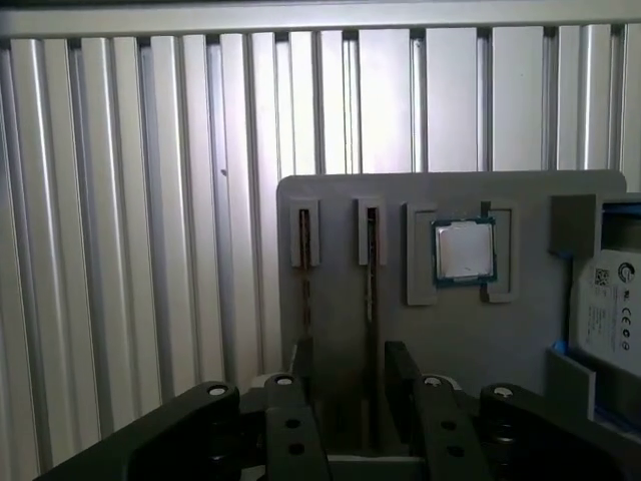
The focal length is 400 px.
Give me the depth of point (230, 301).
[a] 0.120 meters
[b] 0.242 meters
[b] 0.242 meters
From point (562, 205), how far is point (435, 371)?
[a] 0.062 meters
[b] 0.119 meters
[b] 0.119 meters
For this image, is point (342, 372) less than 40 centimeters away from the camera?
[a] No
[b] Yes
[b] Yes
